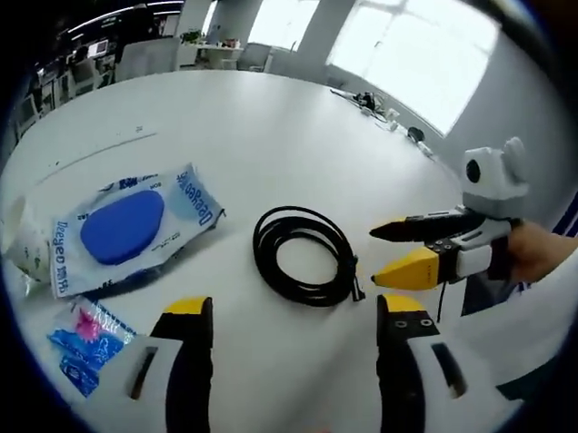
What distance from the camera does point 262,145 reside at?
0.311 meters

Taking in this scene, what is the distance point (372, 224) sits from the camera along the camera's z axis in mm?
271

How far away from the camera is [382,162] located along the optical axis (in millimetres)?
449

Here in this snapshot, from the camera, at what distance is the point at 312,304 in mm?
154

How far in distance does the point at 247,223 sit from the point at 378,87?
2245 mm

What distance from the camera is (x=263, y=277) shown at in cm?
17.2

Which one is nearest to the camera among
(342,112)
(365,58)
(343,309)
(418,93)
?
(343,309)

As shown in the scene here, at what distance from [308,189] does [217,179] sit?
127mm

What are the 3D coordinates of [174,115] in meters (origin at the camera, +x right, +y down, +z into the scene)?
(-0.236, -0.204, 0.300)

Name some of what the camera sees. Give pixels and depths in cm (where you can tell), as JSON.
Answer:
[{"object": "crumpled clear wrapper", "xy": [24, 255]}, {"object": "small blue sachet", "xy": [84, 344]}, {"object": "white table", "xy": [270, 116], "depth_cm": 40.3}, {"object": "coiled black cable", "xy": [302, 257]}]

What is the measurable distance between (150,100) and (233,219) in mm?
436

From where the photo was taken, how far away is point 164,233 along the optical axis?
15.5cm

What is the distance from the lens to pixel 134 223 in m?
0.142

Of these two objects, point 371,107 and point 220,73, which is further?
point 371,107

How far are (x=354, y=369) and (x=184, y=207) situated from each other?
23.4 centimetres

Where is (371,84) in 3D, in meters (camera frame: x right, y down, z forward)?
(0.908, -1.475, 1.631)

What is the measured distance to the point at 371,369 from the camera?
13.3 cm

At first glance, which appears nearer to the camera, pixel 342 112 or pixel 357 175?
pixel 357 175
